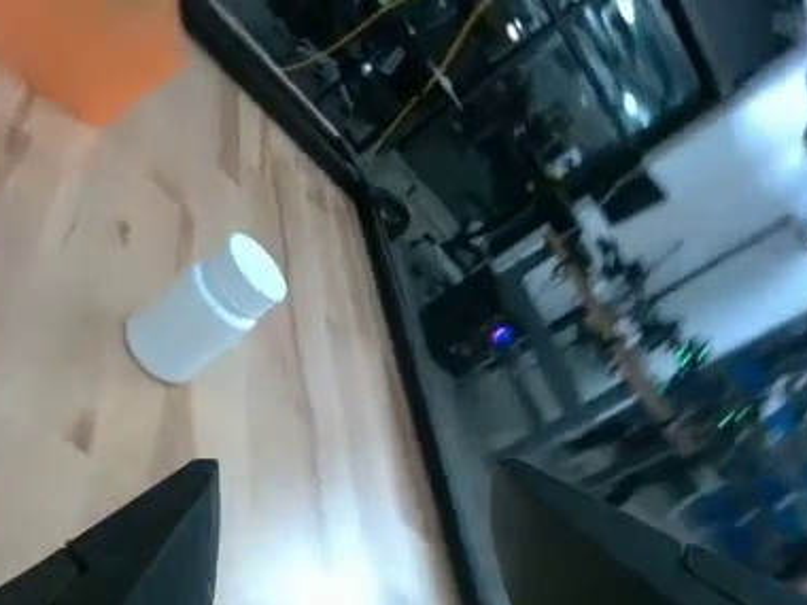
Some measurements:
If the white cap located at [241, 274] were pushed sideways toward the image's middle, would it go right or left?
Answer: right
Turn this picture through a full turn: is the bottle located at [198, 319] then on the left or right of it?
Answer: left
